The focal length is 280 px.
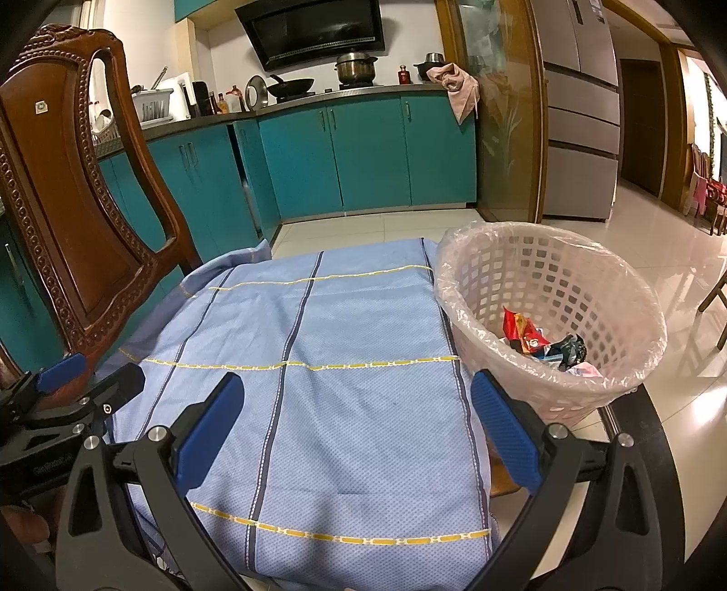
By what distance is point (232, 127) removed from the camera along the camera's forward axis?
41.87 inches

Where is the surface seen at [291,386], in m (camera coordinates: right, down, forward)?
(-0.062, 0.083, 0.240)

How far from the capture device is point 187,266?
0.42 m

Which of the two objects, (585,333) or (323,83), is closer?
(585,333)

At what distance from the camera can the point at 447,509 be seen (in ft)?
0.44

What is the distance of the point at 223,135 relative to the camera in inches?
40.35

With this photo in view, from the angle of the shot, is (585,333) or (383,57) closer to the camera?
(585,333)

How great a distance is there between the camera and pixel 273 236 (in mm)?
1565

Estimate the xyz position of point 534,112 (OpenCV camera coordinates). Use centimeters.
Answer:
(61.4, -64.3, 68.4)

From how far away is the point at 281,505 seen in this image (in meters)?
0.15

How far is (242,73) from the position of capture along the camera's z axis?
4.821ft

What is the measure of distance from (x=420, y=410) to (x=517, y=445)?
0.14m

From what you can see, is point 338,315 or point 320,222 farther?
point 320,222

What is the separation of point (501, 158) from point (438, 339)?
4.057ft

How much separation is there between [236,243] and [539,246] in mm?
1208

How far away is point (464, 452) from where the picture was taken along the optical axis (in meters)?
0.17

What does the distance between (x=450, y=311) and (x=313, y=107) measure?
1537 mm
